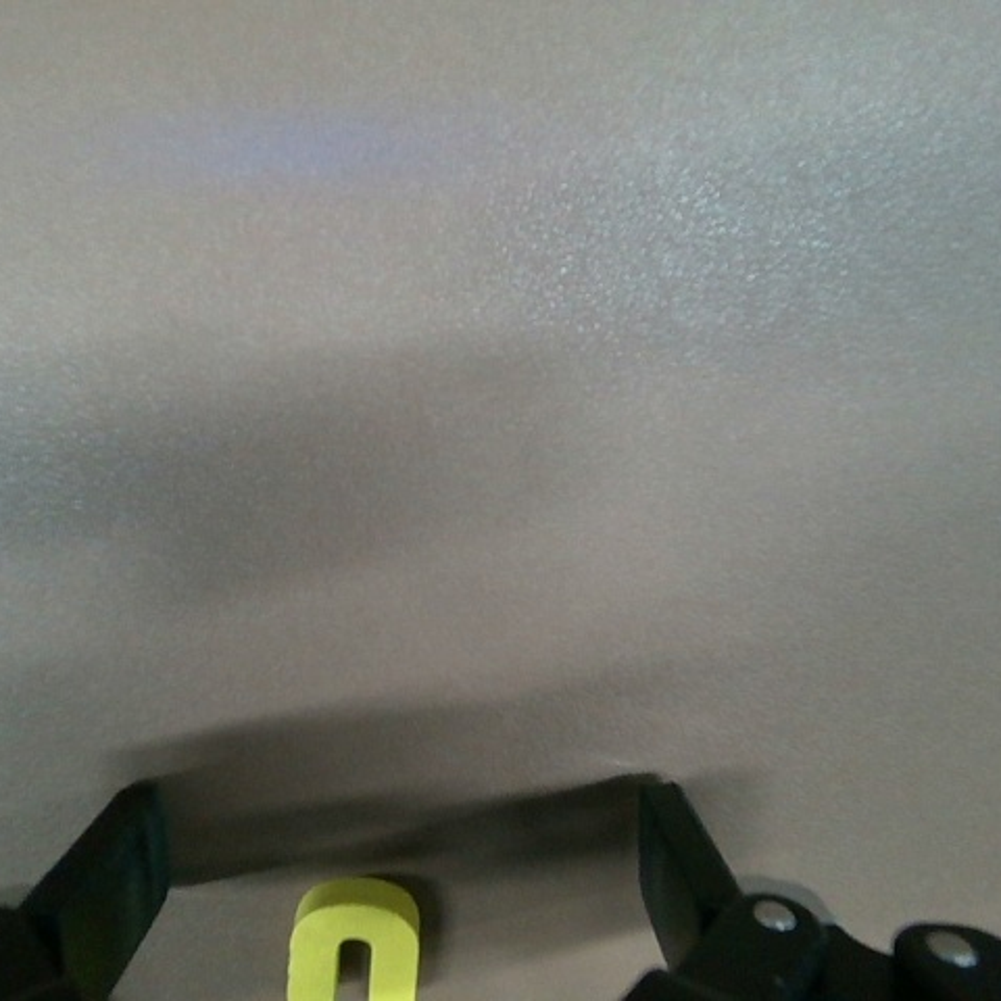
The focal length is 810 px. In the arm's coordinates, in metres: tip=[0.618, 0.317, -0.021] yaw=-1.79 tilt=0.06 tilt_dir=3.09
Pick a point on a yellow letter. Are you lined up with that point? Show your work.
Yellow letter: pixel (353, 943)
Going straight down, the gripper lands at: (404, 797)
Offset right in the image: about -0.010 m
Offset up in the image: about -0.020 m
Image right, in the arm's axes = (cos(yaw), sin(yaw)) = (cos(-1.79), sin(-1.79)) = (-0.217, -0.976)
Image up, in the arm's axes = (-sin(yaw), cos(yaw)) = (0.976, -0.217)
Move = offset right * image right + offset up * image up = -0.010 * (-0.217, -0.976) + (-0.020) * (0.976, -0.217) = (-0.017, 0.014) m
Goal = tip + move = (0.618, 0.317) + (-0.017, 0.014) = (0.601, 0.331) m
Distance to move = sqrt((-0.017)^2 + 0.014^2) = 0.022 m
Lined up (within 0.02 m)? 0.022 >= 0.02, so no
